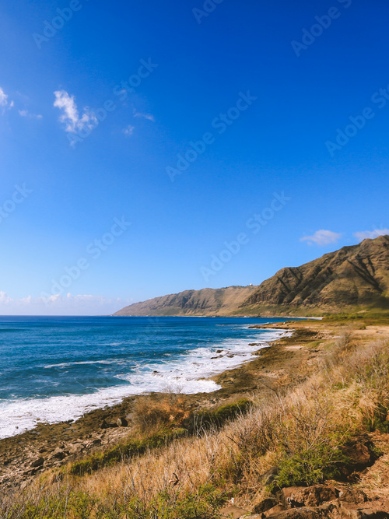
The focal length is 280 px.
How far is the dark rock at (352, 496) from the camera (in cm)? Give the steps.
Opposite edges: (338, 493), (367, 498)
True span ~ 39.5 cm
Span in the image = sqrt((367 - 338)**2 + (498 - 493)**2) = 29 px
Distance from the camera = focal length * true span / span in the image = 280 * 39.5 / 29 = 381.4 cm
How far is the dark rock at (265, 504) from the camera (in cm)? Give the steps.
Opposite edges: (253, 512), (276, 498)
True span ~ 37.9 cm
Span in the image = sqrt((276 - 253)**2 + (512 - 498)**2) = 27 px
Distance from the camera = focal length * true span / span in the image = 280 * 37.9 / 27 = 393.0 cm
